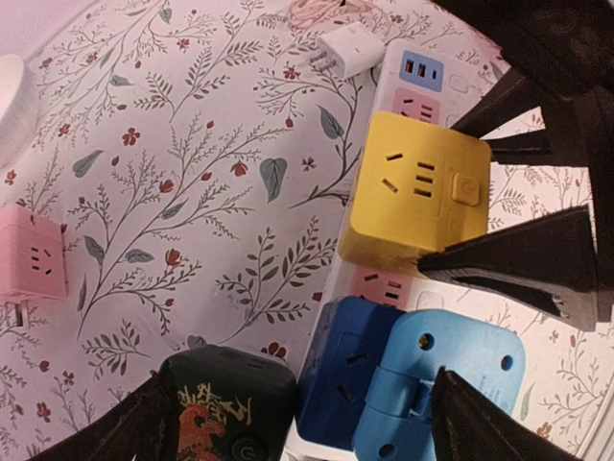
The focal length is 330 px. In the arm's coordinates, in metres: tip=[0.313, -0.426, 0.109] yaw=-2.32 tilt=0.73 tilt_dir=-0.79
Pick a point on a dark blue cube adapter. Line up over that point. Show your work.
Dark blue cube adapter: at (350, 369)
Spot straight below the gripper: (303, 379)
Error right in the image ≈ 0.017 m
Error up in the image ≈ 0.004 m
Image right, in the arm's axes = (cos(yaw), sin(yaw)) = (cos(-2.32), sin(-2.32)) = (-0.681, -0.732)
Image up, in the arm's axes = (-sin(yaw), cos(yaw)) = (0.732, -0.681)
Move = error right × image right + error up × image up = 0.017 × (-0.681, -0.732) + 0.004 × (0.732, -0.681) = (-0.009, -0.015) m
Goal = tip + move = (0.313, -0.426) + (-0.009, -0.015) = (0.304, -0.441) m
Length of the move = √((-0.009)² + (-0.015)²) = 0.017 m
Already lined up (within 0.02 m)? 0.017 < 0.02, so yes
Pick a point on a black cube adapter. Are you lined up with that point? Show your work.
Black cube adapter: at (235, 403)
Spot straight below the gripper: (303, 379)
Error right in the image ≈ -0.026 m
Error up in the image ≈ -0.010 m
Image right, in the arm's axes = (cos(yaw), sin(yaw)) = (cos(-2.32), sin(-2.32)) = (-0.681, -0.732)
Image up, in the arm's axes = (-sin(yaw), cos(yaw)) = (0.732, -0.681)
Move = error right × image right + error up × image up = -0.026 × (-0.681, -0.732) + (-0.010) × (0.732, -0.681) = (0.010, 0.026) m
Goal = tip + move = (0.313, -0.426) + (0.010, 0.026) = (0.323, -0.400) m
Length of the move = √(0.010² + 0.026²) = 0.028 m
Lined up (within 0.02 m)? 0.028 ≥ 0.02, so no
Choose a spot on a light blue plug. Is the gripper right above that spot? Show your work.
Light blue plug: at (453, 338)
Spot straight below the gripper: (303, 379)
Error right in the image ≈ 0.050 m
Error up in the image ≈ 0.014 m
Image right, in the arm's axes = (cos(yaw), sin(yaw)) = (cos(-2.32), sin(-2.32)) = (-0.681, -0.732)
Image up, in the arm's axes = (-sin(yaw), cos(yaw)) = (0.732, -0.681)
Move = error right × image right + error up × image up = 0.050 × (-0.681, -0.732) + 0.014 × (0.732, -0.681) = (-0.024, -0.046) m
Goal = tip + move = (0.313, -0.426) + (-0.024, -0.046) = (0.289, -0.472) m
Length of the move = √((-0.024)² + (-0.046)²) = 0.052 m
Lined up (within 0.02 m)? 0.052 ≥ 0.02, so no
